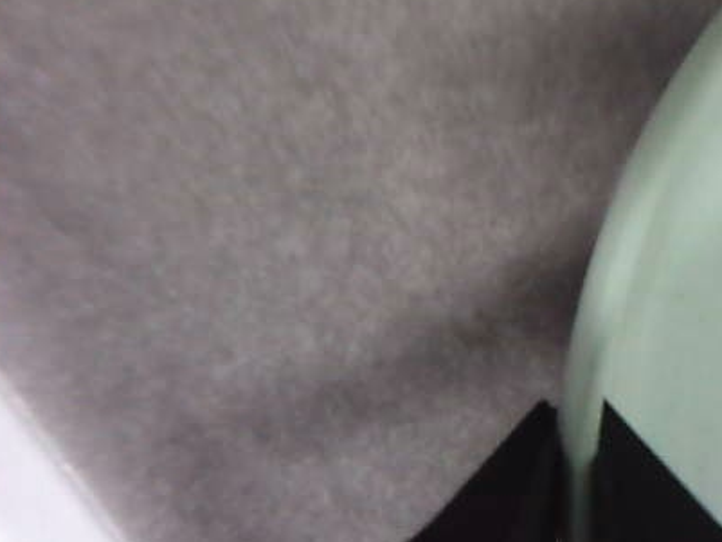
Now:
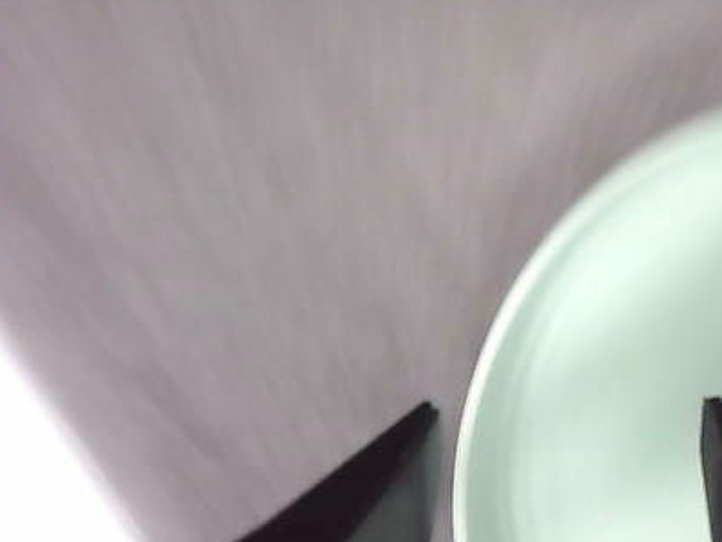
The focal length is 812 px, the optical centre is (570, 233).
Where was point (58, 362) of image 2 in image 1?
out of view
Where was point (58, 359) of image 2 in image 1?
out of view
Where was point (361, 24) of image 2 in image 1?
out of view
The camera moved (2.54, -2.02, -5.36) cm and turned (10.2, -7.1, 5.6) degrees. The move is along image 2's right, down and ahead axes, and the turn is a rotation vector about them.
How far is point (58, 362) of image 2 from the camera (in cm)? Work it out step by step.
Same point in image 1: out of view, so can't triangulate
Depth by eye ~ 20.9 cm
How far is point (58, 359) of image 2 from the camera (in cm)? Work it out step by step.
Same point in image 1: out of view, so can't triangulate
Depth by eye ~ 20.9 cm
